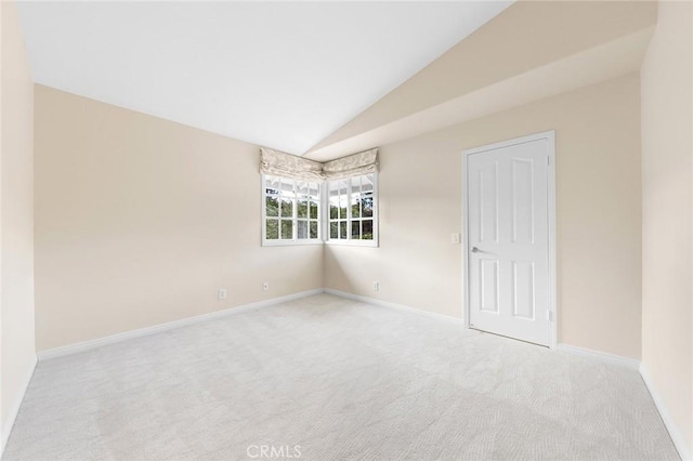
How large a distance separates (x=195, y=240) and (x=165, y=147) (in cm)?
112

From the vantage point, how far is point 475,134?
317 centimetres

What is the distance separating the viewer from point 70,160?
2.64 meters

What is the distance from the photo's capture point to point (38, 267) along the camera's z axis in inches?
97.7

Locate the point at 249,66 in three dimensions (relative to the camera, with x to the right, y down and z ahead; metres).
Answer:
(-0.91, -1.54, 2.67)

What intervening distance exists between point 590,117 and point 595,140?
0.21 metres

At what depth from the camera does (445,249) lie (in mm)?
3451

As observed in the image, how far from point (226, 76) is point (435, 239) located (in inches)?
114

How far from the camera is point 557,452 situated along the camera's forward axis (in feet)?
4.73

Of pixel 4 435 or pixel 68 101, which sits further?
pixel 68 101

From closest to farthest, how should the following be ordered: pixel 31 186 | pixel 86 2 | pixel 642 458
pixel 642 458, pixel 86 2, pixel 31 186

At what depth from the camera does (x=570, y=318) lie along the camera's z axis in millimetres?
2578

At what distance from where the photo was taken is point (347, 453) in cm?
145

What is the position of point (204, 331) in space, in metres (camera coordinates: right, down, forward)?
(-1.58, 1.13, 3.17)

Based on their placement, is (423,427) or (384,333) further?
(384,333)

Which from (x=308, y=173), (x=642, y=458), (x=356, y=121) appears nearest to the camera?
(x=642, y=458)

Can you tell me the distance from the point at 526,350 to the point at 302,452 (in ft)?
7.39

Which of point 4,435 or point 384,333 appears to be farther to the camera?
point 384,333

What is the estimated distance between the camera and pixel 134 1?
6.46 feet

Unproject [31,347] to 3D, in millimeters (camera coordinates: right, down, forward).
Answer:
(-2540, 949, 2297)

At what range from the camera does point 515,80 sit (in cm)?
239

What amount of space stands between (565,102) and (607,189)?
0.88m

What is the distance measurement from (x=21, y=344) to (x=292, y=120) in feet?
10.2
